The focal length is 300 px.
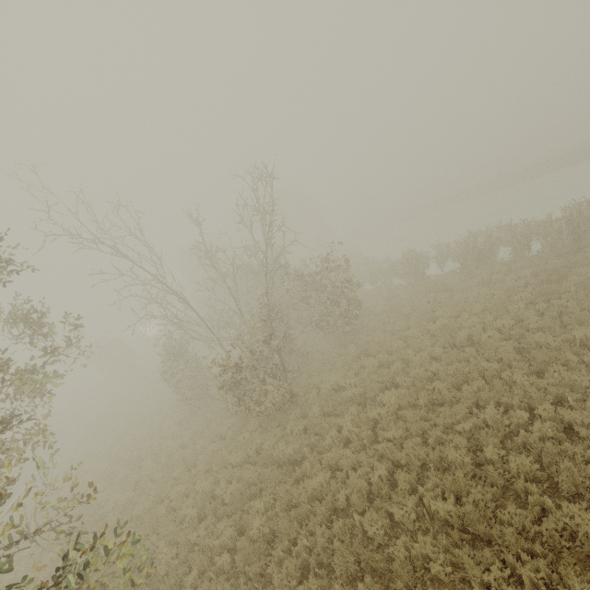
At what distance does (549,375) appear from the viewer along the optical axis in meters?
7.95

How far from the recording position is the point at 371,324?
54.1 ft

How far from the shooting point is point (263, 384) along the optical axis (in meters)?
11.1

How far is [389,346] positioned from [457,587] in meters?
8.54

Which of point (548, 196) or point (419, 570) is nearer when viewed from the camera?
point (419, 570)

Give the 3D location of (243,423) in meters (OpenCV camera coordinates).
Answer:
(-2.21, 5.57, 12.77)

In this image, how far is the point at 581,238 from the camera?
14.0 meters

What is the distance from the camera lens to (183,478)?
1085 cm

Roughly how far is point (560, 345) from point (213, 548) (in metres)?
11.0

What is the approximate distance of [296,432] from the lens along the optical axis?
1095cm

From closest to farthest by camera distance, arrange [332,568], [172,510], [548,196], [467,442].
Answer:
1. [332,568]
2. [467,442]
3. [172,510]
4. [548,196]

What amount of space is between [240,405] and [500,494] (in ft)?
26.9

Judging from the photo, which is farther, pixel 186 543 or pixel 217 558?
pixel 186 543

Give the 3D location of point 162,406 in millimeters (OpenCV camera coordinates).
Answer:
(-9165, 7696, 20438)

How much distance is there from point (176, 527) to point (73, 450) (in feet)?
56.1

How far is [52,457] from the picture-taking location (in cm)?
517

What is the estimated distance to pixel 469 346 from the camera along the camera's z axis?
10.8 metres

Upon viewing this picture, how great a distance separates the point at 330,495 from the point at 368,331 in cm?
930

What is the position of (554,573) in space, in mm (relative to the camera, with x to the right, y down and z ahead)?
(3996, 4295, 4543)

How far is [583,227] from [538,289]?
5264mm

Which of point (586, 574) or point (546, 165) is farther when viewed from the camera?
point (546, 165)

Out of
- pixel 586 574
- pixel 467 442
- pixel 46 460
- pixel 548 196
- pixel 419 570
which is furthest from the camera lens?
pixel 548 196
